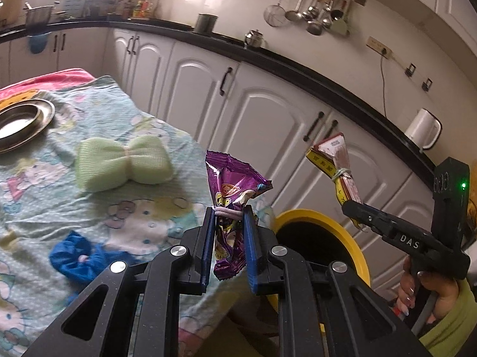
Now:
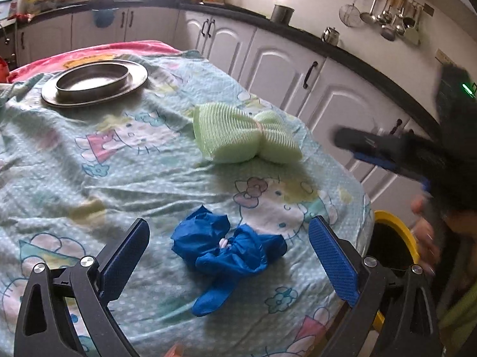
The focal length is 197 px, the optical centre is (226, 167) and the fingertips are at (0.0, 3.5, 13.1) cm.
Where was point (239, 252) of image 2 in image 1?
[91, 265]
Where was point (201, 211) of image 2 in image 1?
[71, 234]
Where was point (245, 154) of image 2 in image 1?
[115, 181]
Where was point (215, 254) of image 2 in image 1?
[72, 266]
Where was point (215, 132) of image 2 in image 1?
[88, 166]
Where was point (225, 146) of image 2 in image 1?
[94, 178]
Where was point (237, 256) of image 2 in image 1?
[91, 269]
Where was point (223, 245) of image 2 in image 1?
[82, 260]
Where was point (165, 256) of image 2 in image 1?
[52, 269]
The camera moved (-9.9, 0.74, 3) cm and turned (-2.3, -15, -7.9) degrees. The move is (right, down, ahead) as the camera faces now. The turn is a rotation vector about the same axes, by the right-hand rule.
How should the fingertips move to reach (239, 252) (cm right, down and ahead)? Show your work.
In image 1: (91, 265)
Lens distortion: too large to triangulate
Depth ≈ 12.4 cm
Right of the camera ≈ 0.8 cm
Down from the camera ≈ 5.7 cm
From the fingertips = (right, down, depth) - fingertips = (0.8, 5.7, 12.4) - (0.0, 3.5, 13.1) = (0.8, 2.2, -0.7) cm
Would the fingertips close on that exact spot? no
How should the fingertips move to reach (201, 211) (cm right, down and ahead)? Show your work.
In image 1: (71, 234)
Lens distortion: too large to triangulate
Depth ≈ 15.3 cm
Right of the camera = (x - centre x) * depth / focal length = (201 - 226) * 15.3 / 197 = -1.9 cm
Down from the camera = (y - centre y) * depth / focal length = (211 - 167) * 15.3 / 197 = 3.4 cm
From the fingertips = (right, down, depth) - fingertips = (-1.9, 3.4, 15.3) - (0.0, 3.5, 13.1) = (-1.9, -0.1, 2.2) cm
Would the fingertips close on that exact spot? no
